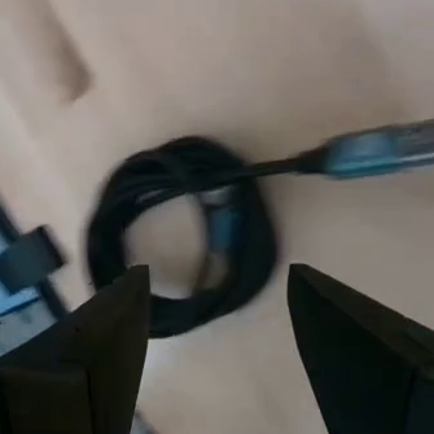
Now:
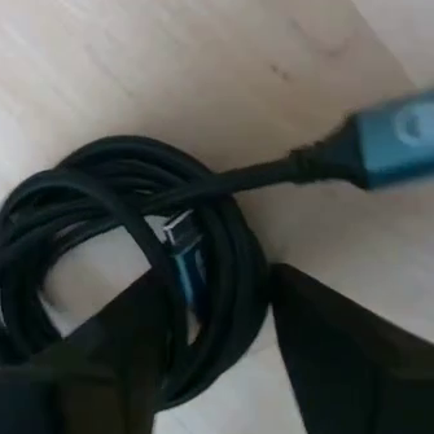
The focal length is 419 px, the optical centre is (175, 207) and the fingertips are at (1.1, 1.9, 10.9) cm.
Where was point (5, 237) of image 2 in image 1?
[112, 193]
